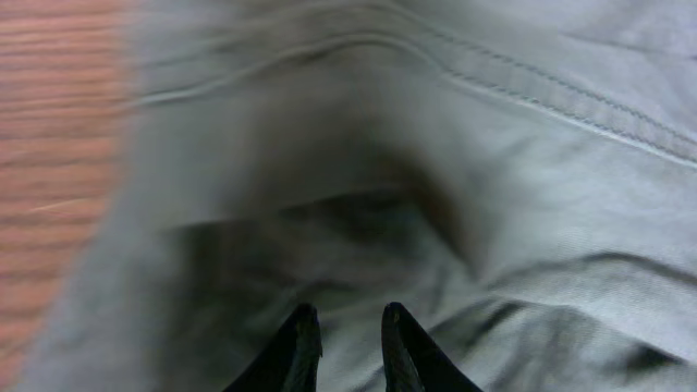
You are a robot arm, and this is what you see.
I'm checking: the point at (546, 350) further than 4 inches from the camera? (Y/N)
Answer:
Y
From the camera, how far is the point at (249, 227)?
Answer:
about 124 millimeters
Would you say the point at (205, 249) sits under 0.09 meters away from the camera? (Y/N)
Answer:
N
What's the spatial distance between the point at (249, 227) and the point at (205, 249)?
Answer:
about 17 millimeters
